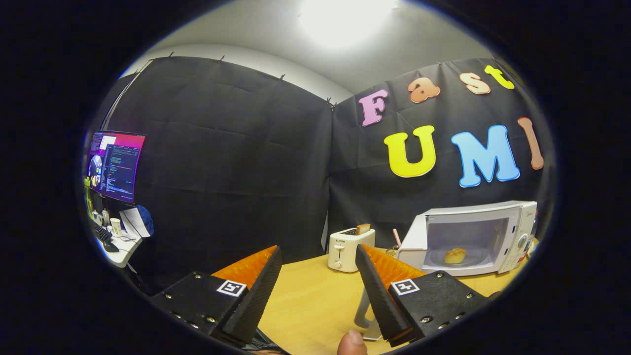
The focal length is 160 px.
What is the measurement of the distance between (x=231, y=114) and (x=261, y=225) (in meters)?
0.76

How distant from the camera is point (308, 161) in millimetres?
1071

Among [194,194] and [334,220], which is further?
[334,220]

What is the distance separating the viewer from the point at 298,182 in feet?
3.30

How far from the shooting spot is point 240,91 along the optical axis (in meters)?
0.79

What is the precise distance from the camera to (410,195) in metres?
0.72

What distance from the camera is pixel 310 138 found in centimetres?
111.9

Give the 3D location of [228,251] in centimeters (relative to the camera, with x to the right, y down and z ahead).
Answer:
(-48.8, 41.3, 68.7)

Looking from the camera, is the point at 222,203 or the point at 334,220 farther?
the point at 334,220

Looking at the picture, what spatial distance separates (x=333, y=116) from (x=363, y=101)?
311 millimetres

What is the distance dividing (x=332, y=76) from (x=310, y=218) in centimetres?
239.5

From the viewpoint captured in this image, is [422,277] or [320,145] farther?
[320,145]

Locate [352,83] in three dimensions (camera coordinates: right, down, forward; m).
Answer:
(0.514, -1.861, 2.077)

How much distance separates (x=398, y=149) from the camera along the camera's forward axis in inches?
31.99

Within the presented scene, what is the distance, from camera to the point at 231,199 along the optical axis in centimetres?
74.4

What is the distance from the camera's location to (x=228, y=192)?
2.429 ft

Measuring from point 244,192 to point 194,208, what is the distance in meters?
0.30
